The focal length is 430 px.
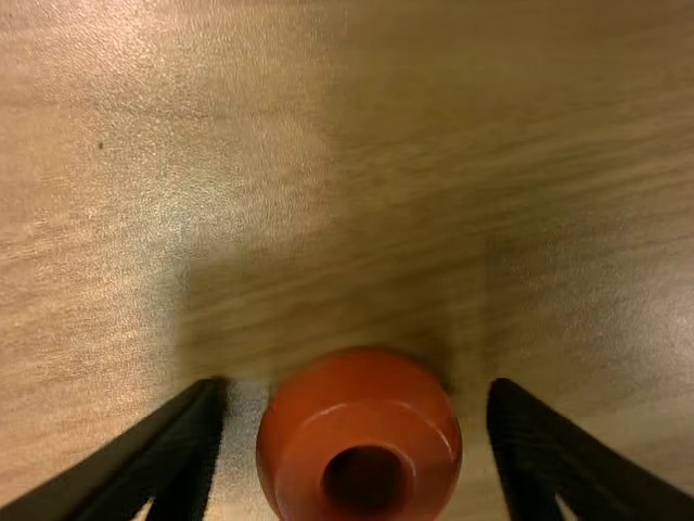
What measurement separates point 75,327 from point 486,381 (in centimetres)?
9.4

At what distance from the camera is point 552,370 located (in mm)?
104

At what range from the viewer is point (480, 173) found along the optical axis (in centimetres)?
8.9

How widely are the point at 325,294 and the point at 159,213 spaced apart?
3.8cm

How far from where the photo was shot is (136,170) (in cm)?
8.3

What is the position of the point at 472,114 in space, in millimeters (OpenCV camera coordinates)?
(25, -29, 85)

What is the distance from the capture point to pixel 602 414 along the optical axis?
109mm

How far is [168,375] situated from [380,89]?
0.076 m

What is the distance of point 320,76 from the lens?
81mm

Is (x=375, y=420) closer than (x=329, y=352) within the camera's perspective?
Yes

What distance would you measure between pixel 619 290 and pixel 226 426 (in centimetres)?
9.8

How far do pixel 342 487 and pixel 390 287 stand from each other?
42 millimetres

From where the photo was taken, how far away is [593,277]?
0.098 metres

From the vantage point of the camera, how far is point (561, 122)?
0.088 m

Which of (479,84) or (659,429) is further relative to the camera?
(659,429)

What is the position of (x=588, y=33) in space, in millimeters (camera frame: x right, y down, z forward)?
(47, -45, 83)

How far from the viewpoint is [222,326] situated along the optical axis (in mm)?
93

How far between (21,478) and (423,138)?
0.120 meters

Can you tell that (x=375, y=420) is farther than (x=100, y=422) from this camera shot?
No

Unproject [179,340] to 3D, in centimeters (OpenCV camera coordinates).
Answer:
(-3.8, 1.8, 9.3)

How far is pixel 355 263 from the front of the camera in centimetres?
9.2
